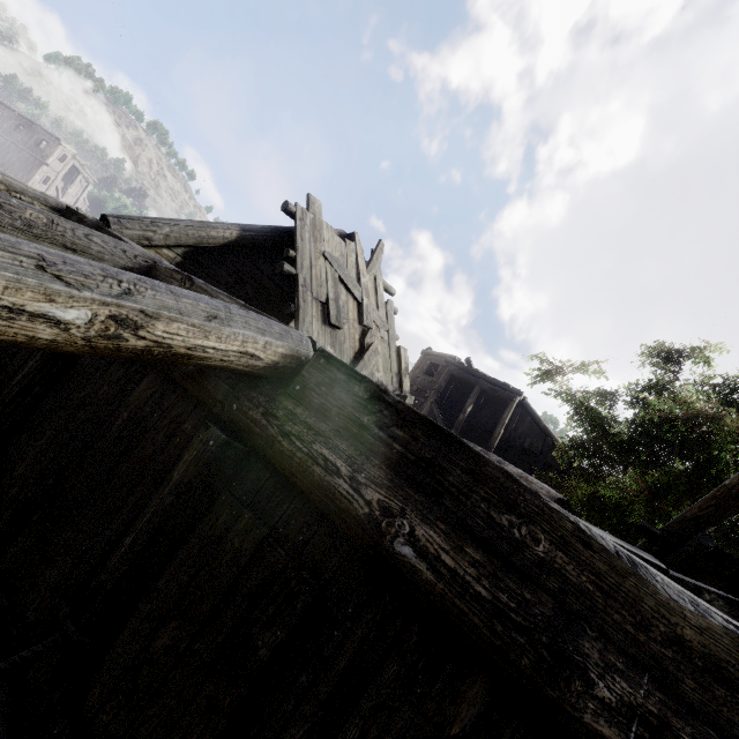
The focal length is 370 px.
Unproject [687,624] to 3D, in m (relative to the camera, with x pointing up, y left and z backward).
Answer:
(-1.09, -1.36, -1.58)

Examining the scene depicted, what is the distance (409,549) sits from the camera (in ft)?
6.37

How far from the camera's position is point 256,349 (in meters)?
2.32

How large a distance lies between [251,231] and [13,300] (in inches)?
250

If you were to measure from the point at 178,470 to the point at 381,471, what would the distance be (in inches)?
58.4

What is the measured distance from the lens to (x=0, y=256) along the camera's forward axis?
127 cm

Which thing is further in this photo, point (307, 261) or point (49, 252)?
point (307, 261)

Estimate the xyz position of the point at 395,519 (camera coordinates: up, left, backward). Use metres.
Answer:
(-0.81, -0.14, -2.01)

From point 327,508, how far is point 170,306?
141 cm

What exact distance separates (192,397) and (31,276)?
5.50 ft

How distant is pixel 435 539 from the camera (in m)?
1.93

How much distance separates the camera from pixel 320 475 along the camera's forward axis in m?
2.21

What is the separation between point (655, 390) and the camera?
1322 centimetres

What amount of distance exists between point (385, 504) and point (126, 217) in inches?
231

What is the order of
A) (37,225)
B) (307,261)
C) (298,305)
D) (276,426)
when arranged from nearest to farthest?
(276,426), (37,225), (298,305), (307,261)

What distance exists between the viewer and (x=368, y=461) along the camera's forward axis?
224cm

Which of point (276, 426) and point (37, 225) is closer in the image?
point (276, 426)

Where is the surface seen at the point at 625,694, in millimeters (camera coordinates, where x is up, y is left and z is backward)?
(-1333, -1049, -1516)

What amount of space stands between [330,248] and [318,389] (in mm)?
6061

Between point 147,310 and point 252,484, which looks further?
point 252,484

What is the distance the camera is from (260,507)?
2412 mm

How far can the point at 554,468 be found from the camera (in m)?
22.1

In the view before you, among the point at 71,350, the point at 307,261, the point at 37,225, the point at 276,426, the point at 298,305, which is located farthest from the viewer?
the point at 307,261
